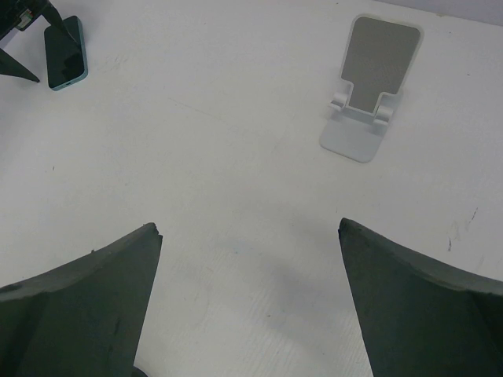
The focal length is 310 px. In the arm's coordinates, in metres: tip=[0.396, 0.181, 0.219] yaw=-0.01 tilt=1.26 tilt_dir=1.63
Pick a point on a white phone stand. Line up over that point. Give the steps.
White phone stand: at (381, 49)
Going straight down, the gripper lands at: (290, 274)
Offset right in the image ≈ 0.106 m
Offset up in the image ≈ 0.194 m
Image right, in the arm's axes = (cos(yaw), sin(yaw)) = (cos(-0.01), sin(-0.01)) = (1.000, -0.010)
Image up, in the arm's axes = (-sin(yaw), cos(yaw)) = (0.010, 1.000)
Move = offset right × image right + offset up × image up = 0.106 × (1.000, -0.010) + 0.194 × (0.010, 1.000) = (0.108, 0.193) m
Goal = tip + move = (0.396, 0.181) + (0.108, 0.193) = (0.504, 0.374) m
Length of the move = √(0.108² + 0.193²) = 0.221 m
Lined up to begin with (within 0.02 m)? 0.221 ≥ 0.02, so no
